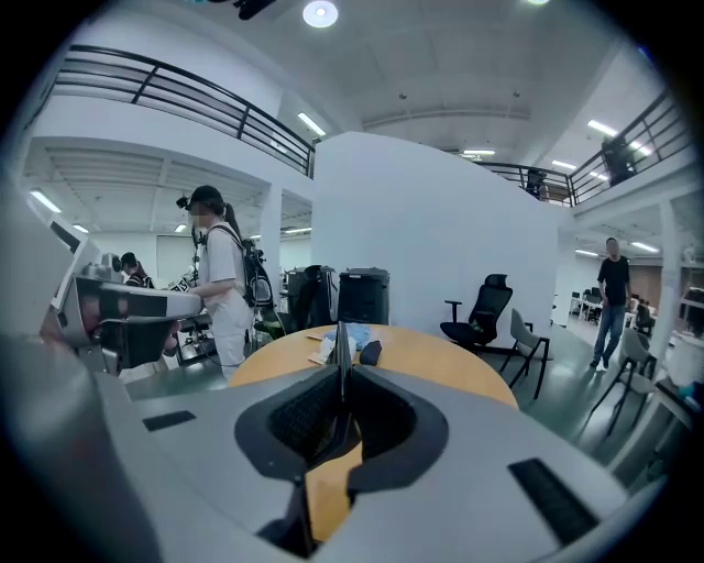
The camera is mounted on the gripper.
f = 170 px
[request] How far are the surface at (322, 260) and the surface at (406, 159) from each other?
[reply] 1.99 m.
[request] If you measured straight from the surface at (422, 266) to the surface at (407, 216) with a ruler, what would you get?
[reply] 0.72 m.
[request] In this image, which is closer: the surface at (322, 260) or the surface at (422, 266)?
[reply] The surface at (422, 266).
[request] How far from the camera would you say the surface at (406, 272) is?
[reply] 2.17 m.
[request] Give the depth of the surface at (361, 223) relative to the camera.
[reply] 2.35 m.
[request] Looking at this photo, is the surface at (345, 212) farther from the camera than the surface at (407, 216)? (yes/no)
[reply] Yes.
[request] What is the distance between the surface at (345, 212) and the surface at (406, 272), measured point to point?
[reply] 1.27 m.
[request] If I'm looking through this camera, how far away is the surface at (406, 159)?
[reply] 2.01 m.
